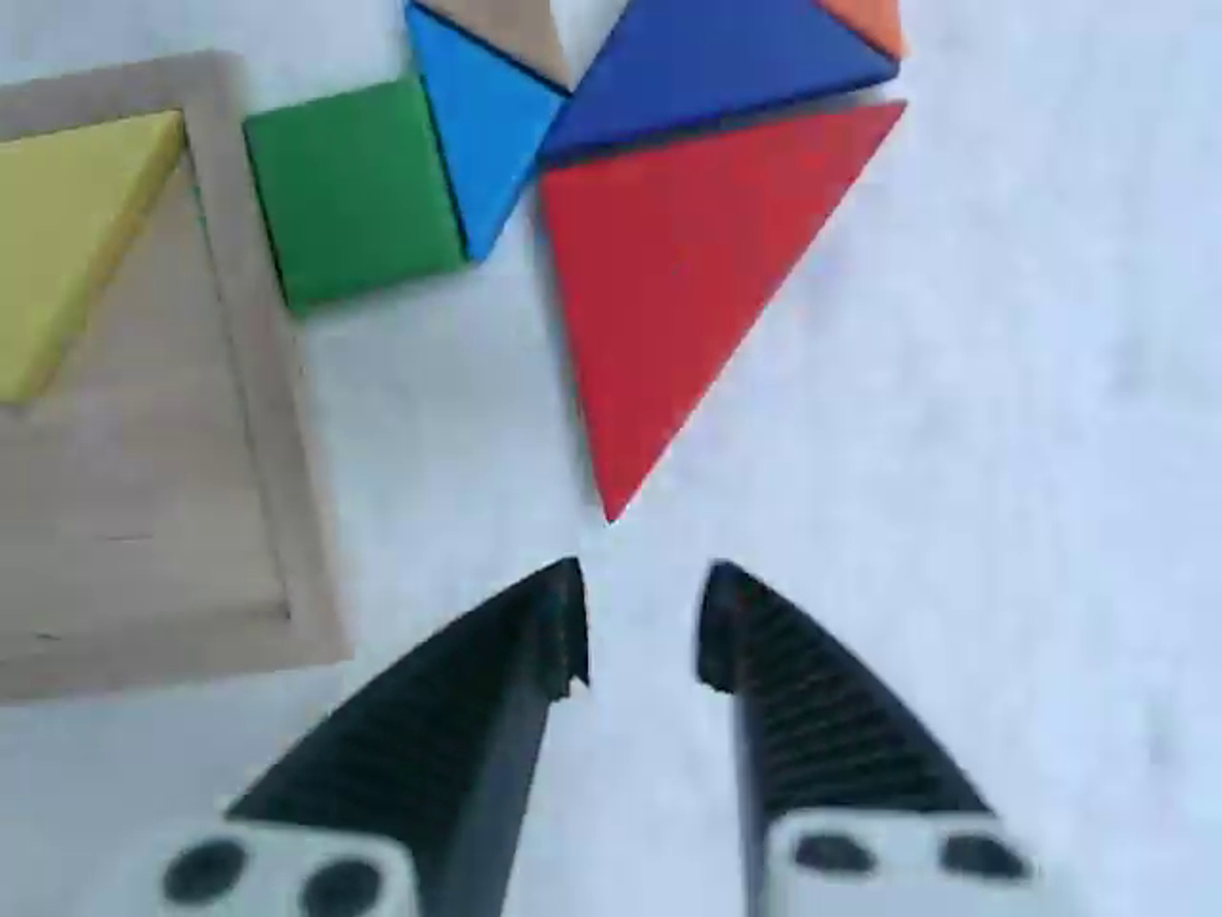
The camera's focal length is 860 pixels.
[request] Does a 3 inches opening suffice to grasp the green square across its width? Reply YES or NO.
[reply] YES
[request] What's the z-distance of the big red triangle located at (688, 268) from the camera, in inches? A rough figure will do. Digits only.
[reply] 7
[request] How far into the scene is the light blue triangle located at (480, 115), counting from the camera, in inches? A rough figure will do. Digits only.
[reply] 7
